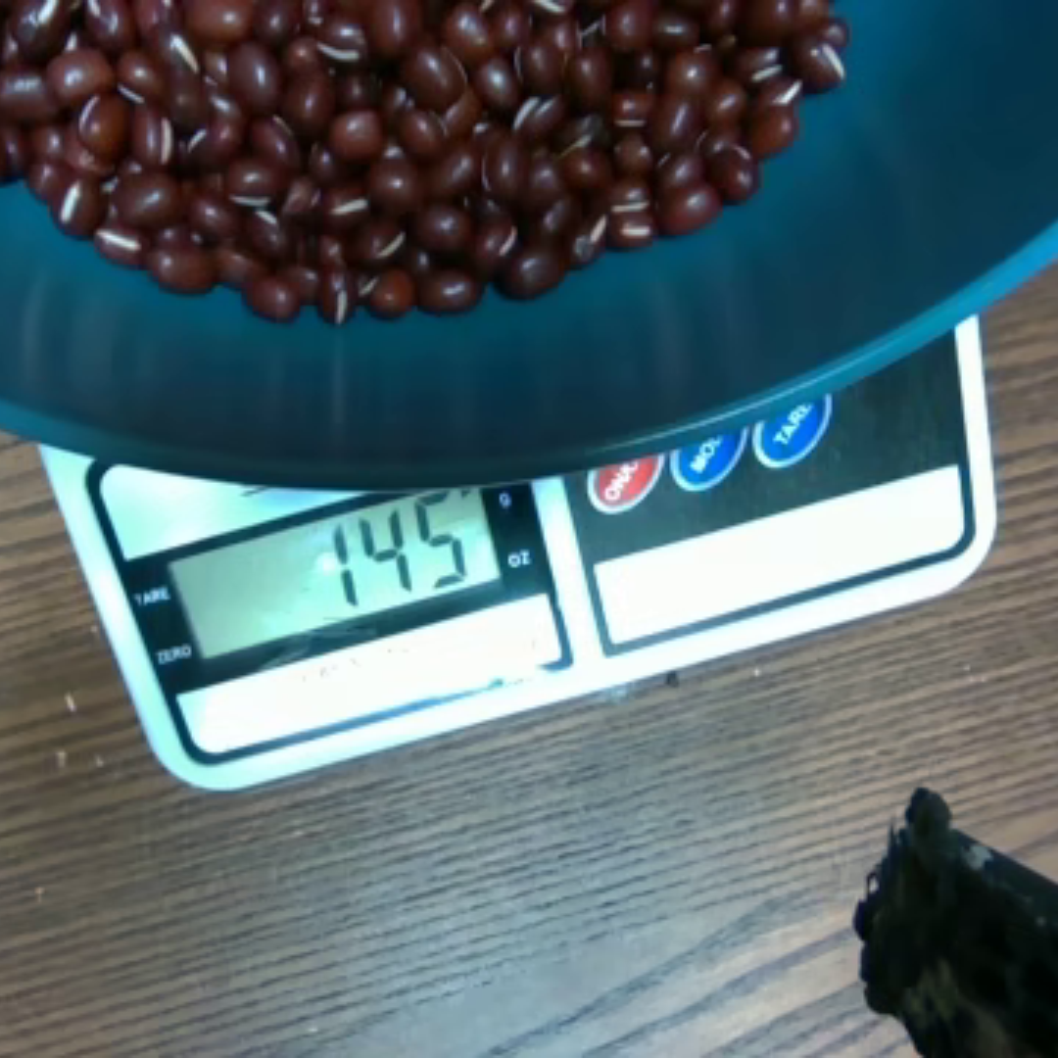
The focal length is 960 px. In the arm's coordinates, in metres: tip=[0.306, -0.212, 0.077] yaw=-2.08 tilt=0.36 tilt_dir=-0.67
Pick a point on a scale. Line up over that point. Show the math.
Scale: pixel (339, 621)
Where the gripper would land: (415, 687)
Gap right in the picture ≈ -0.013 m
Gap up in the picture ≈ 0.012 m
Picture right, in the arm's axes = (cos(yaw), sin(yaw)) = (cos(-2.08), sin(-2.08)) = (-0.487, -0.873)
Picture up, in the arm's axes = (-sin(yaw), cos(yaw)) = (0.873, -0.487)
Move = gap right × picture right + gap up × picture up = -0.013 × (-0.487, -0.873) + 0.012 × (0.873, -0.487) = (0.017, 0.006) m
Target = tip + move = (0.306, -0.212) + (0.017, 0.006) = (0.323, -0.206) m
Distance to move = √(0.017² + 0.006²) = 0.018 m
Lined up to begin with (within 0.02 m)? 0.018 < 0.02, so yes
